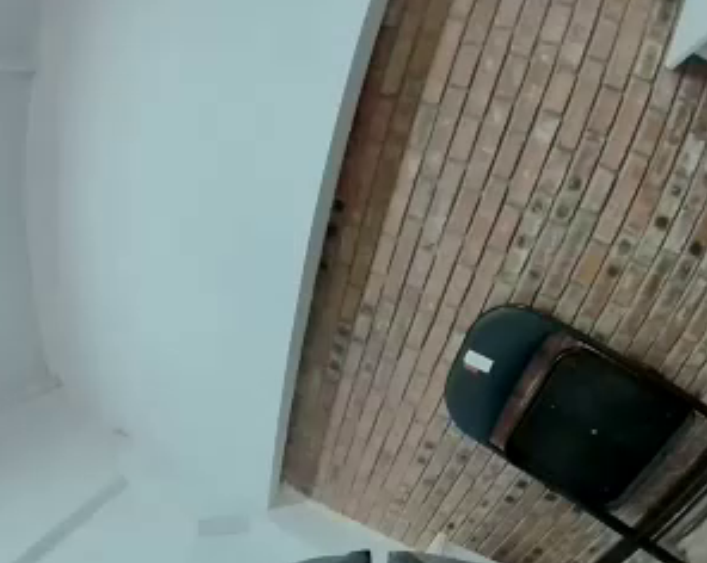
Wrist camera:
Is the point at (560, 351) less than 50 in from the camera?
yes
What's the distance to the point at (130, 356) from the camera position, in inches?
approx. 55.4 in
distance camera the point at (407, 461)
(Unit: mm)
approx. 1134 mm
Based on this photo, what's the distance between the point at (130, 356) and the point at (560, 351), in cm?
approx. 159.9 cm
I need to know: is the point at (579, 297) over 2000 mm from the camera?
no
